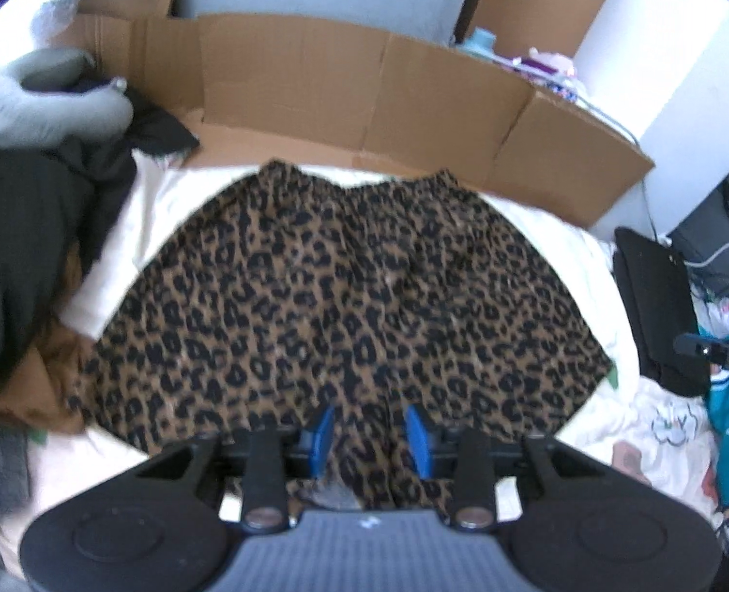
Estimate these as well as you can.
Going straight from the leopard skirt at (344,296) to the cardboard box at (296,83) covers 33 centimetres.
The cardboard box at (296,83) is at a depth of 46 centimetres.
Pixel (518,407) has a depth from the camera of 36 centimetres.
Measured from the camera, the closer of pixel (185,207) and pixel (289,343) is pixel (289,343).
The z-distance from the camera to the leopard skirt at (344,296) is 38 centimetres.
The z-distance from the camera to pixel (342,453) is 31 centimetres.
